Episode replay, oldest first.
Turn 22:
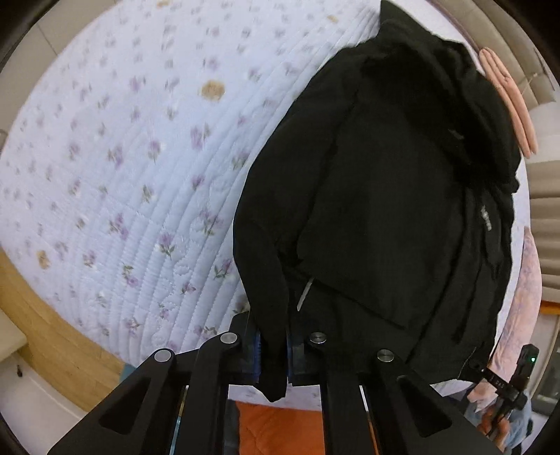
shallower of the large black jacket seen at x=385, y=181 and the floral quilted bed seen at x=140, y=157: The floral quilted bed.
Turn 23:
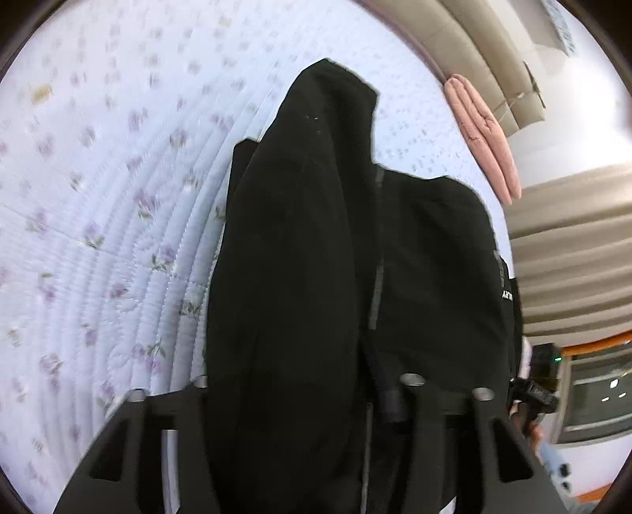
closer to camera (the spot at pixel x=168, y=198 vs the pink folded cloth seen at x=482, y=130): The spot at pixel x=168, y=198.
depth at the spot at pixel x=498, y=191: 89.4 cm.
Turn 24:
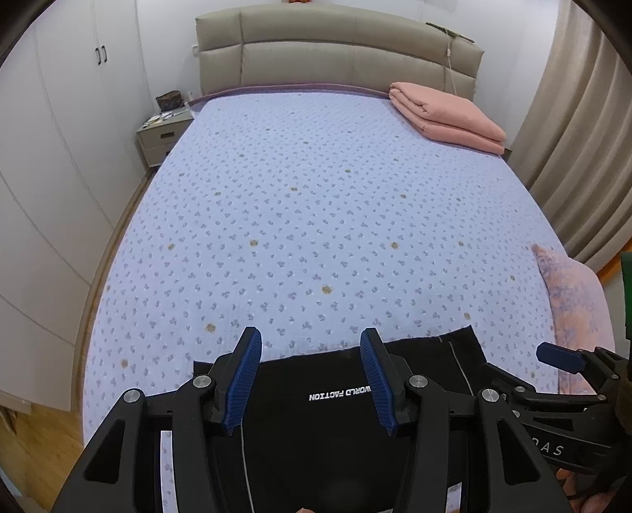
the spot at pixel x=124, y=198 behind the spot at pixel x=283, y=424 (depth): 89.8 cm.
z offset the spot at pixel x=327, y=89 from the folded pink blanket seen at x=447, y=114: 31.7 cm.
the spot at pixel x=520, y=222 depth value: 75.8 cm.
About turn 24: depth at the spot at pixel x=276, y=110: 106.9 cm.
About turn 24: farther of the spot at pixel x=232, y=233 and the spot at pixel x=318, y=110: The spot at pixel x=318, y=110.
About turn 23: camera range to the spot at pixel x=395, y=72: 41.8 cm.
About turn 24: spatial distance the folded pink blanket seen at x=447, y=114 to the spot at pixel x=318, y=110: 63.9 cm.
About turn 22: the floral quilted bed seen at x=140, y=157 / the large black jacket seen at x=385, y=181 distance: 18.0 cm.
